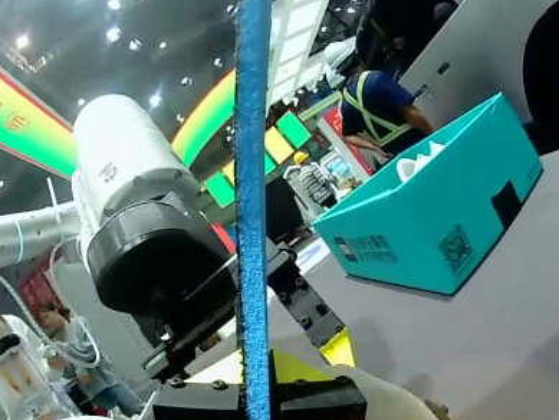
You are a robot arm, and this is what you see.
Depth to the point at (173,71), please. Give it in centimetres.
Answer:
603.8
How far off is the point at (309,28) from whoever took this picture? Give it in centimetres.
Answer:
670.8
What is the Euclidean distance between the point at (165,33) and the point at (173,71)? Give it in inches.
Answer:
39.7
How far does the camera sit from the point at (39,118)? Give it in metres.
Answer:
4.442
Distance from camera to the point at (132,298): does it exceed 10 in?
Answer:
No
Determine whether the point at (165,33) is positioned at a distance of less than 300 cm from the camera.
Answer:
No
